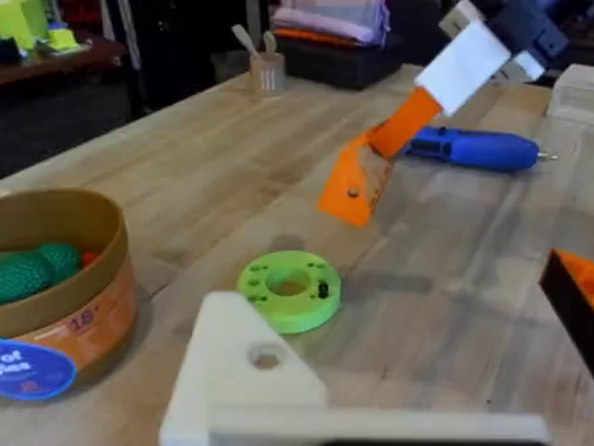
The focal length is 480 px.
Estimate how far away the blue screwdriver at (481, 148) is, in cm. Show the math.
Actual span ≈ 4.5 cm
Opposite edges: (478, 168), (484, 131)
Span in pixels = √((484 − 478)² + (168 − 131)²) = 37 px
Depth = focal length × actual span ÷ span in pixels = 480 × 4.5 ÷ 37 = 58.4 cm
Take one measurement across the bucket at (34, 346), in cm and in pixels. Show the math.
Actual span ≈ 15.8 cm
Opposite edges: (5, 196), (37, 399)
Span in pixels = √((37 − 5)² + (399 − 196)²) = 206 px
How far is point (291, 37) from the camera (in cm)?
89.8
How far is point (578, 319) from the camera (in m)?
0.147
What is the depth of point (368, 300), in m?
0.422
